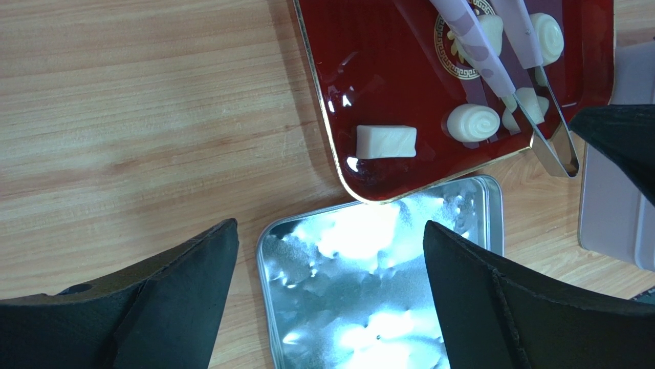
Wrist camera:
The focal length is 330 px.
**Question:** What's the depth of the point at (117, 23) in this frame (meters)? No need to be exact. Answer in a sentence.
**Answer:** In camera coordinates, the point at (117, 23) has a depth of 0.16 m.

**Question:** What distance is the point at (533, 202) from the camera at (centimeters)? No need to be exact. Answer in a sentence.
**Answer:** Along the camera's viewing axis, the point at (533, 202) is 28 cm out.

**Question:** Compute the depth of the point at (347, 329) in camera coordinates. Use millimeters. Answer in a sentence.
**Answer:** In this image, the depth of the point at (347, 329) is roughly 236 mm.

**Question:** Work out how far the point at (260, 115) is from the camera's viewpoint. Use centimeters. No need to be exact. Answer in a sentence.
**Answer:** The point at (260, 115) lies at roughly 19 cm from the camera.

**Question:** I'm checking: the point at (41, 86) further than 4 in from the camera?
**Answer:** Yes.

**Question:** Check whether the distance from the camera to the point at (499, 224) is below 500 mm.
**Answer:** Yes.

